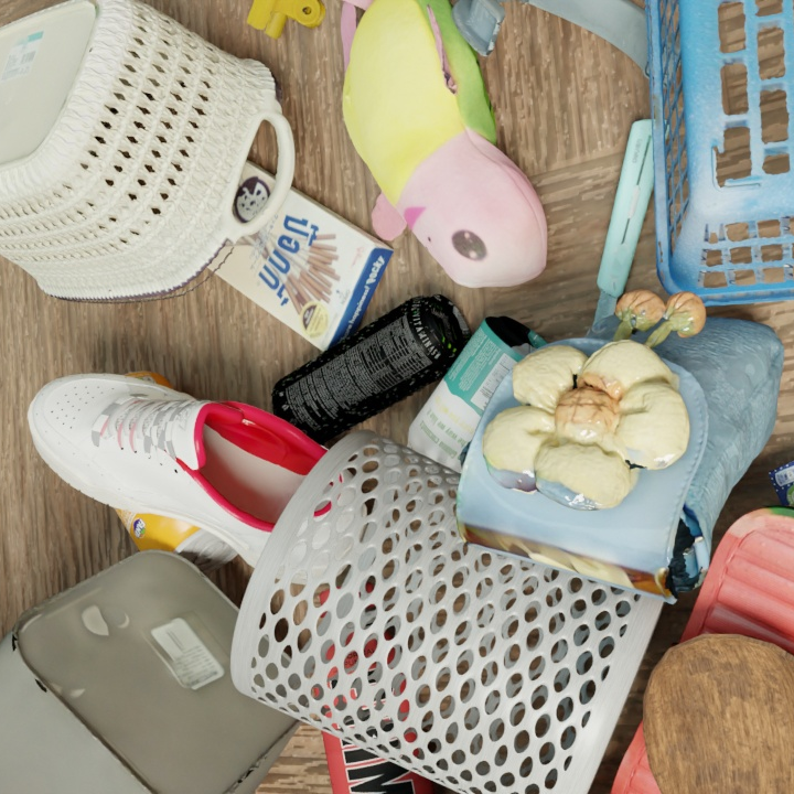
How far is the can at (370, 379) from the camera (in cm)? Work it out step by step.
Edges: (288, 423), (464, 315)
Real size across the line of sight ≈ 13.2 cm
Size in the image = sqrt((464 - 288)^2 + (423 - 315)^2) = 206 px
Focal length ≈ 1010 px
Distance = focal length * real size / size in the image = 1010 * 13.2 / 206 = 64.7 cm
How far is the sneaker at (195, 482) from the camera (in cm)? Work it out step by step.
Edges: (28, 409), (309, 473)
Real size across the line of sight ≈ 17.9 cm
Size in the image = sqrt((309 - 28)^2 + (473 - 409)^2) = 288 px
Distance = focal length * real size / size in the image = 1010 * 17.9 / 288 = 62.8 cm
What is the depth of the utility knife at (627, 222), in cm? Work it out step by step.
Edges: (649, 118), (602, 321)
Real size across the line of sight ≈ 12.1 cm
Size in the image = sqrt((649 - 602)^2 + (321 - 118)^2) = 208 px
Distance = focal length * real size / size in the image = 1010 * 12.1 / 208 = 58.8 cm
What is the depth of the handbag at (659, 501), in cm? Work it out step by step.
Edges: (645, 298), (564, 569)
Real size across the line of sight ≈ 13.6 cm
Size in the image = sqrt((645 - 564)^2 + (569 - 298)^2) = 283 px
Distance = focal length * real size / size in the image = 1010 * 13.6 / 283 = 48.5 cm
